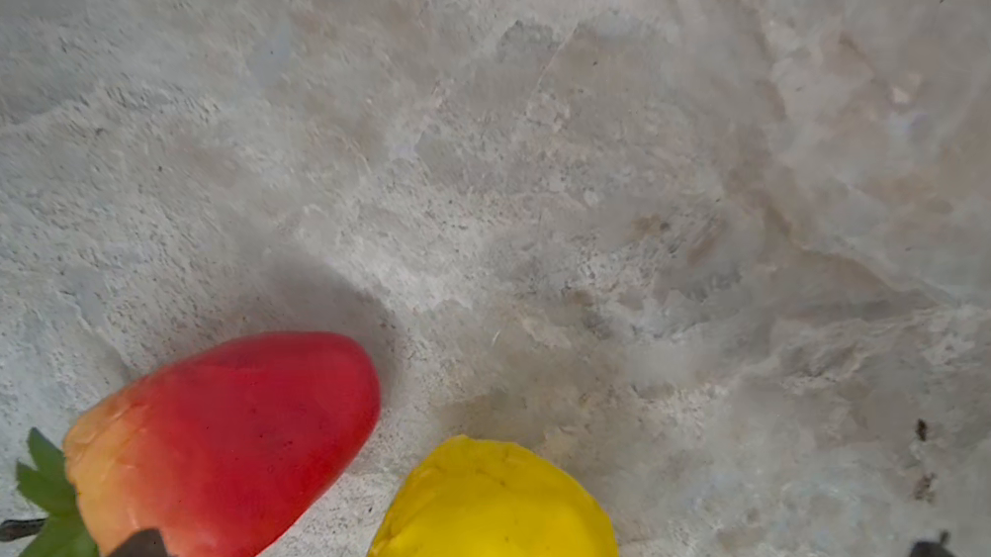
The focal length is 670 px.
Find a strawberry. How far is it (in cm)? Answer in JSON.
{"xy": [212, 450], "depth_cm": 17.3}
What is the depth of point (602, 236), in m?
0.235
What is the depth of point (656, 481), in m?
0.225
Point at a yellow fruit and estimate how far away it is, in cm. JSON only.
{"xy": [495, 529], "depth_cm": 17.2}
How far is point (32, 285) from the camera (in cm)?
20.9
